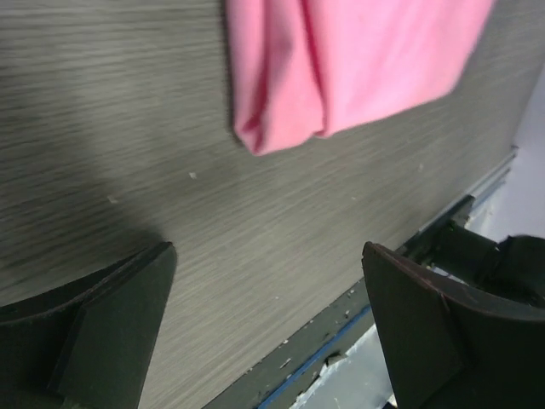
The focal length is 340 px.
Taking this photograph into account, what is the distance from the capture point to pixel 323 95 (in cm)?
15.1

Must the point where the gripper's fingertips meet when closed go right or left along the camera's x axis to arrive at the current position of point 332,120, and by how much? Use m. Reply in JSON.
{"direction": "right", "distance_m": 0.032}

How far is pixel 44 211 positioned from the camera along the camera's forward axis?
11.2 centimetres

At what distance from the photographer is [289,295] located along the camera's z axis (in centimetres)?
24.7

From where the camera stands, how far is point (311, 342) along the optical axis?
30.9 centimetres

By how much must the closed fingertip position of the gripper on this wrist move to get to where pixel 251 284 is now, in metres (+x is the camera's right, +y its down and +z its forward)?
(-0.010, 0.030, 0.059)

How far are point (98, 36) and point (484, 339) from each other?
0.129 metres

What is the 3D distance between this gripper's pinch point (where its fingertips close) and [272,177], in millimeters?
47

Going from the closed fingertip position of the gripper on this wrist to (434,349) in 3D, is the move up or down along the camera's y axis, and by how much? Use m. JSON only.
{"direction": "down", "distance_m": 0.018}

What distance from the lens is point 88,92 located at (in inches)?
4.19

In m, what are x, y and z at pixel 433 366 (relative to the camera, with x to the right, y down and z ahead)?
(0.041, 0.042, 0.086)

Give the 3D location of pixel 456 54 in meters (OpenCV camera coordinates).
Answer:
(0.125, -0.104, 0.225)

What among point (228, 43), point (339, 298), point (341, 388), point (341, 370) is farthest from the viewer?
point (341, 388)

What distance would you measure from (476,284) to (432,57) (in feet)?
0.994

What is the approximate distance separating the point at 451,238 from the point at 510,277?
7.9 centimetres

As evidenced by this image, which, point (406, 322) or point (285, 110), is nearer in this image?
point (406, 322)

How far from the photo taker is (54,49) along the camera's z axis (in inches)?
3.79

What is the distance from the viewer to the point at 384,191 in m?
0.286

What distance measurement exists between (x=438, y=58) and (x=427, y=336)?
18.7cm

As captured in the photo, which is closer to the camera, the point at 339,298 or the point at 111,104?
the point at 111,104

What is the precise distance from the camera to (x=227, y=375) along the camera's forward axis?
23.4 centimetres

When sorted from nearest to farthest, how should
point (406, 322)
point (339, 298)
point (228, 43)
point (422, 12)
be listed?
1. point (406, 322)
2. point (228, 43)
3. point (422, 12)
4. point (339, 298)

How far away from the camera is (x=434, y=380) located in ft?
0.278

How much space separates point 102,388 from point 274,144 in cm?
10.9

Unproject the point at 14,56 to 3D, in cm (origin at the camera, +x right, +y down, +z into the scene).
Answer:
(-7.1, -4.1, 9.1)

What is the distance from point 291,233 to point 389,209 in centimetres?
13.5

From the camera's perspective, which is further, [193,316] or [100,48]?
[193,316]
